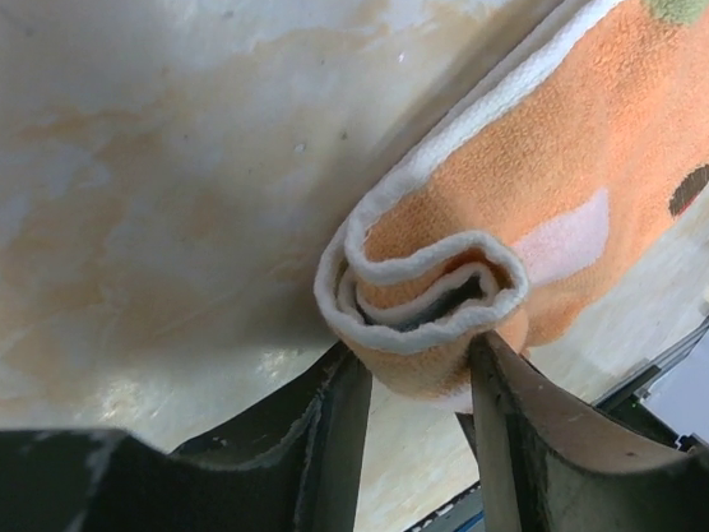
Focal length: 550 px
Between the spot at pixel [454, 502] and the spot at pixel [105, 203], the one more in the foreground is the spot at pixel [105, 203].
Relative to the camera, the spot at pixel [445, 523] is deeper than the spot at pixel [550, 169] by two hundred forty millimetres.
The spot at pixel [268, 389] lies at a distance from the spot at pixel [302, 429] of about sixty-one millimetres.
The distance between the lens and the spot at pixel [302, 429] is eighty millimetres.
